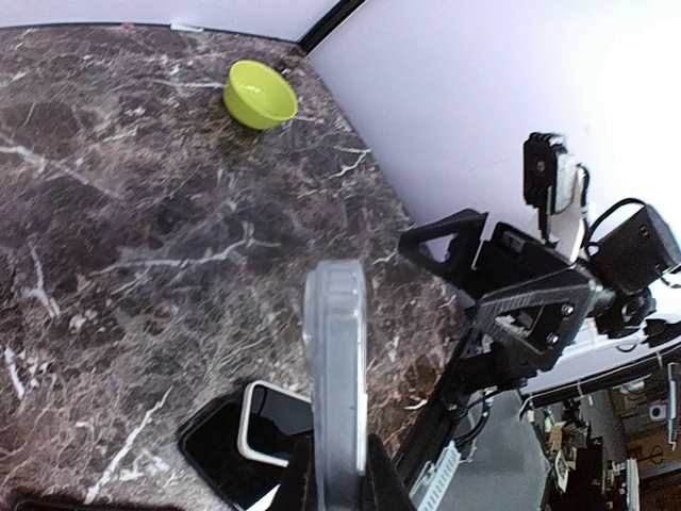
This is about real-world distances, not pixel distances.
1. How far apart, point to point, are point 73,65 and point 172,49? Use a full sentence.
The distance separating point 73,65 and point 172,49 is roughly 16.5cm.
2. Straight-line distance, point 117,81 to point 129,433? Use a full sentence.
From point 117,81 to point 129,433 it is 38.7cm.
3. Is distance camera to point 73,65 smaller than 10cm?
No
4. From this vantage point, how far off is point 446,424? Use a full sentence.
The camera is separated from point 446,424 by 52.7cm.
5. Tell me which of point 172,49 and point 129,433 sits nearer to the lens. Use a full sentence.
Of point 129,433 and point 172,49, the one nearer the lens is point 129,433.
6. Quick one: depth of point 67,153? Use a full sentence.
Point 67,153 sits 28.6cm from the camera.
